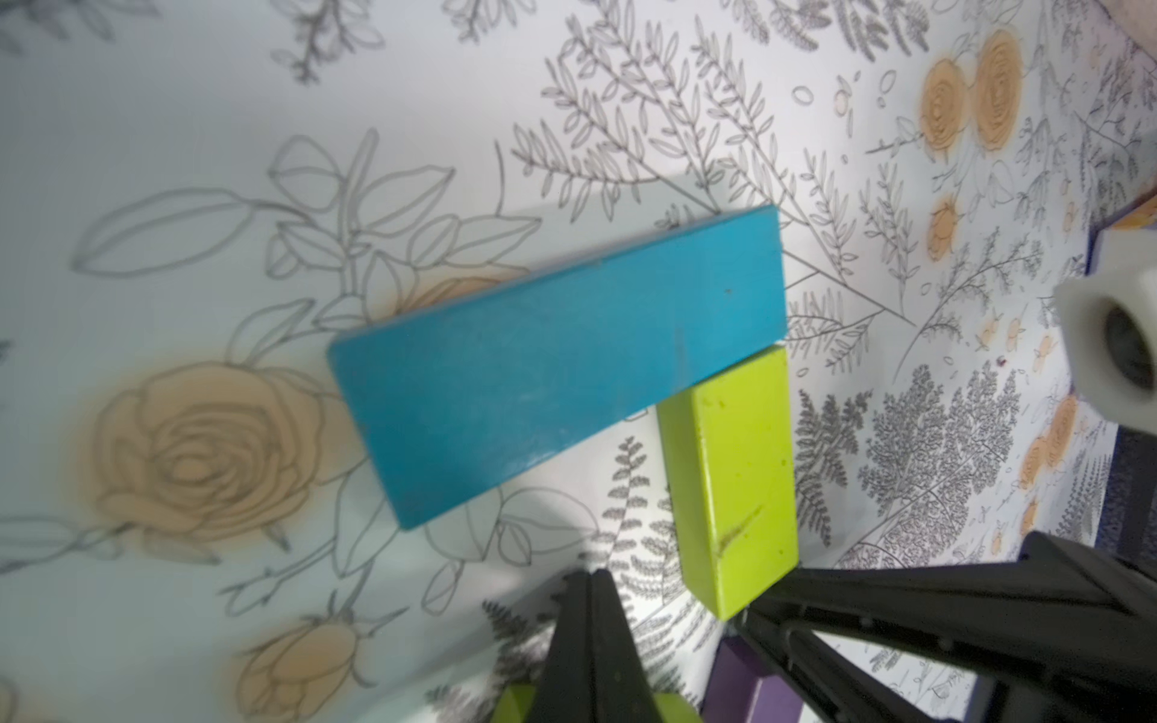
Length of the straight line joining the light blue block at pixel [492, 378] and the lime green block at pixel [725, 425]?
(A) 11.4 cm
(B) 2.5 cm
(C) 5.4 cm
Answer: (C)
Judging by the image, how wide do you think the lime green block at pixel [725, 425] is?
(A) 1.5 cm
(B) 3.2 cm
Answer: (B)
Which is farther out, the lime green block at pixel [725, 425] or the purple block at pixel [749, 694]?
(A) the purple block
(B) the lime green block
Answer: (A)
